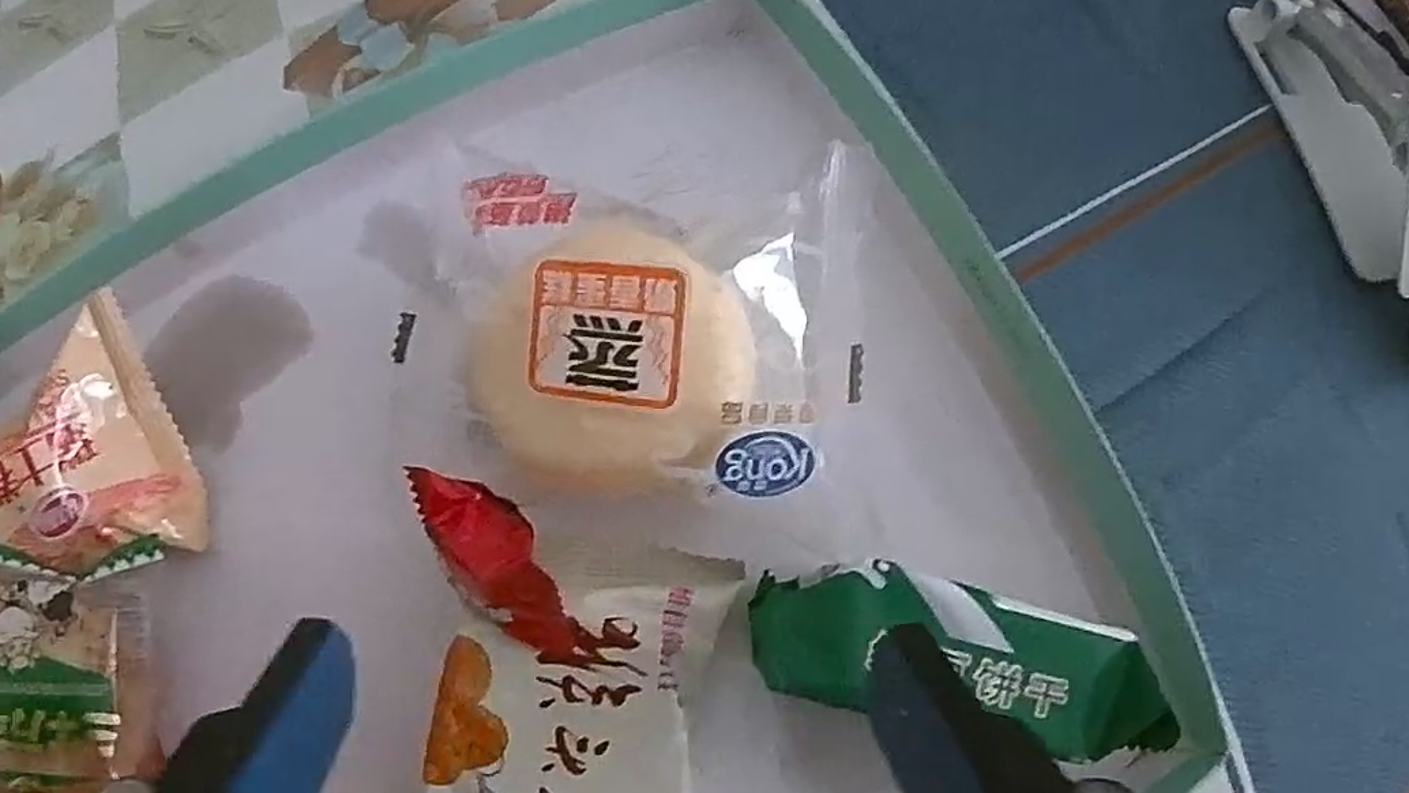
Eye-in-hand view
Prompt: In image coordinates where y increases downward, which object has the bigger y value: the small red candy at pixel (492, 549) or the white pack at pixel (563, 781)?
Response: the white pack

Prompt: If the green biscuit pack at pixel (38, 671) gets towed away from the middle of the image, which side goes last, left or right?
Response: right

Prompt: Suppose the green biscuit pack at pixel (38, 671) gets towed away from the round cake. Which side of the green biscuit pack at pixel (38, 671) is at the back, left or right?
Response: right

Prompt: Pushing the orange chip bag at pixel (71, 478) rightward: does that bring it nearer the image centre?
Response: yes

Prompt: If an object sitting exactly at the photo's centre swapped places with the small red candy at pixel (492, 549), which way would that object move, left or right?
Response: left

